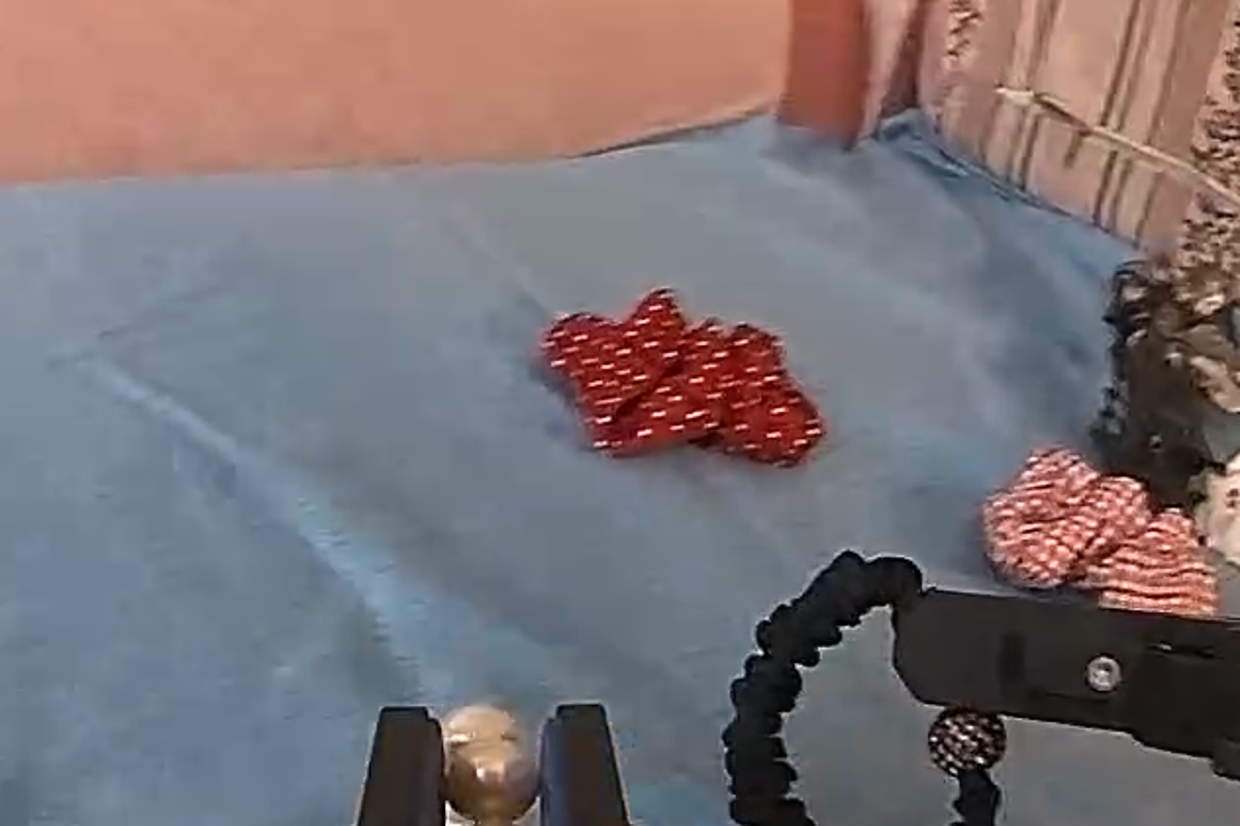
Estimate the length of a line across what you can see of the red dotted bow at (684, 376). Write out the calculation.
Real span ~ 9.2 cm
Endpoints: (547, 370), (798, 381)
Apparent span = sqrt((798 - 547)**2 + (381 - 370)**2) = 251 px
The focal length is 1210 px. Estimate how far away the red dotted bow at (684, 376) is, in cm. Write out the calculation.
Distance = focal length * real span / apparent span = 1210 * 9.2 / 251 = 44.4 cm
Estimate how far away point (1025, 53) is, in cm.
73.4
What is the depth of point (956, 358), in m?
0.533
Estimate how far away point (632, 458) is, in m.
0.421
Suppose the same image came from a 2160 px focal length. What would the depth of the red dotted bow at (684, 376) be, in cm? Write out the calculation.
Distance = focal length * real span / apparent span = 2160 * 9.2 / 251 = 79.2 cm
